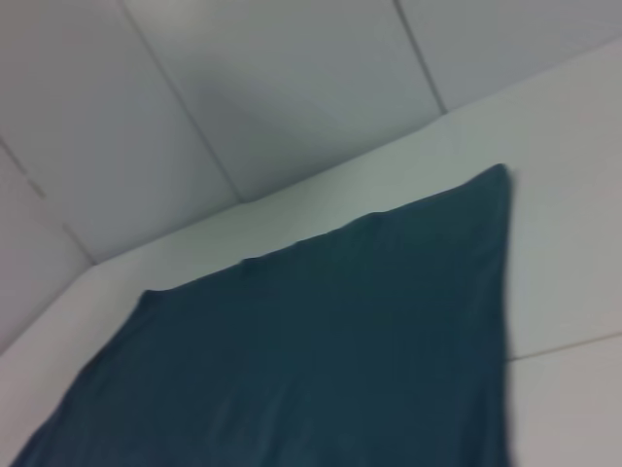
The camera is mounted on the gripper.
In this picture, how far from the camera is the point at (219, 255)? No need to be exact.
Roughly 910 millimeters.
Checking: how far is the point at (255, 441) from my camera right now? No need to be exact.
Maybe 447 millimeters.
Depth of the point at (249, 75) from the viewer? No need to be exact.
The point at (249, 75) sits about 980 millimeters away.
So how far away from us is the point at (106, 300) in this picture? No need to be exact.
Close to 1001 millimeters.
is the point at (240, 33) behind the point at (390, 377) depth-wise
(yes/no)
Yes.
